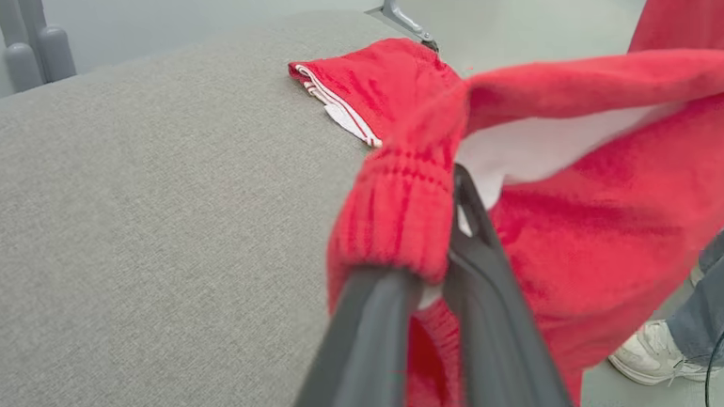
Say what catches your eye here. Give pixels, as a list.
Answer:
- waistband [399,209]

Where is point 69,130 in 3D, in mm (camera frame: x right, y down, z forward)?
(-273, -70, 446)

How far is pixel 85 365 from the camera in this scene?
33.0cm

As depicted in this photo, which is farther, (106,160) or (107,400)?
(106,160)

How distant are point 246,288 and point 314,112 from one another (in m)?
0.231

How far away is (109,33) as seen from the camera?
781 millimetres

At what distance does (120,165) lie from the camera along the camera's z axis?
1.406ft

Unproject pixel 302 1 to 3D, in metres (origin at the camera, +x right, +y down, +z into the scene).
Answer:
(-0.143, -0.485, 1.067)

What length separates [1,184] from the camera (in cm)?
39.4

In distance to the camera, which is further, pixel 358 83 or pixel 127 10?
pixel 127 10

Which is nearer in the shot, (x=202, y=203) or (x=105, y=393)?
(x=105, y=393)

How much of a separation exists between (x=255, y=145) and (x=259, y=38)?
8.40 inches

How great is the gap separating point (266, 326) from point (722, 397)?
1013mm

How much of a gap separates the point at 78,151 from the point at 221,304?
0.653 feet

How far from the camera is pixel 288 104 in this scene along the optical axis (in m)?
0.534

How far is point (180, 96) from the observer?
1.657 ft

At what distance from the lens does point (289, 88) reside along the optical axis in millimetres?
553

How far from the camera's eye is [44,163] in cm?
41.5
